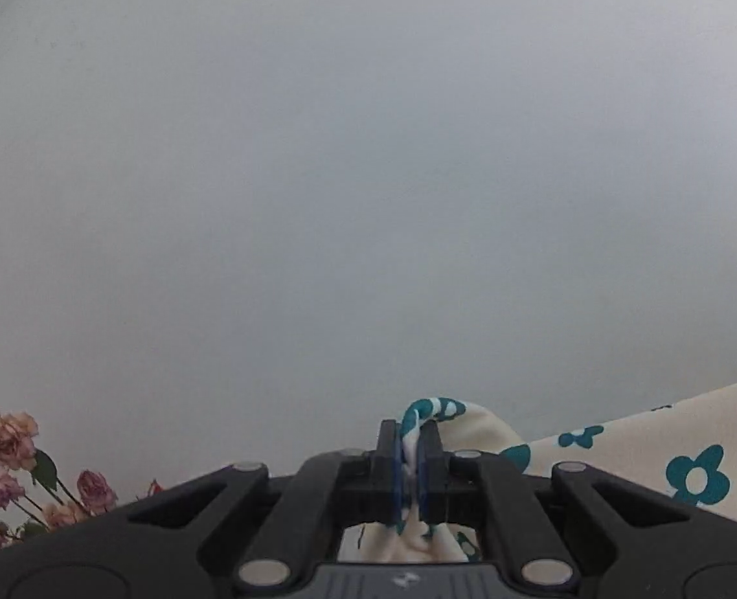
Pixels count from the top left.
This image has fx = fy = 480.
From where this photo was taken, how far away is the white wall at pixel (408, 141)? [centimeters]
69.7 centimeters.
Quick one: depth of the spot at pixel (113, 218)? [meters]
0.790 meters.
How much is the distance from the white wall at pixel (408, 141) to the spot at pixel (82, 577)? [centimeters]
70.8 centimeters.
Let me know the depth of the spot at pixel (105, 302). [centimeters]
78.5 centimeters.
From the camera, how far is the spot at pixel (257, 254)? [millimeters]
731 millimeters.
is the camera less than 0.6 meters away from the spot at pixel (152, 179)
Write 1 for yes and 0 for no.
0
